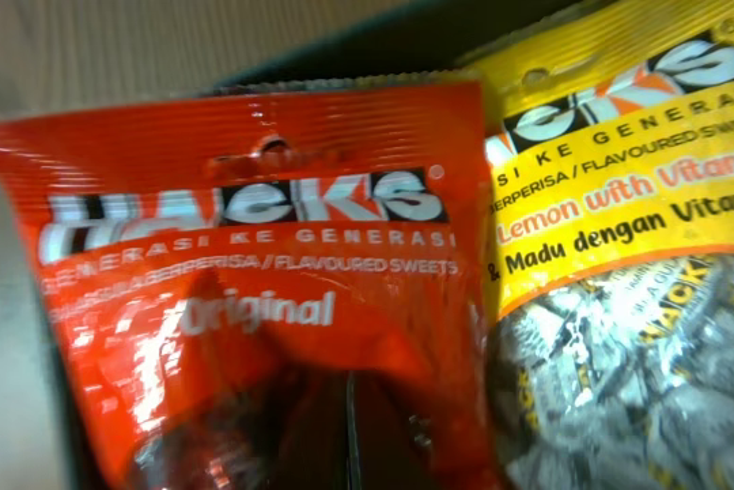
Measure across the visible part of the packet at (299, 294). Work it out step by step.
Physical size ≈ 9.0 cm
Opposite edges: (48, 309), (478, 285)
Size in the image = √((478 − 48)² + (309 − 285)²) = 431 px
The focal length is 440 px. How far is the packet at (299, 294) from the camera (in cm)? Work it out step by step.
Depth = focal length × physical size ÷ size in the image = 440 × 9.0 ÷ 431 = 9.2 cm
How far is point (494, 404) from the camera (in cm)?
10.3
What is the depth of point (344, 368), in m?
0.09
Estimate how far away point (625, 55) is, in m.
0.10
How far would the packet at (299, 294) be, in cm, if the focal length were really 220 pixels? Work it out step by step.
Depth = focal length × physical size ÷ size in the image = 220 × 9.0 ÷ 431 = 4.6 cm
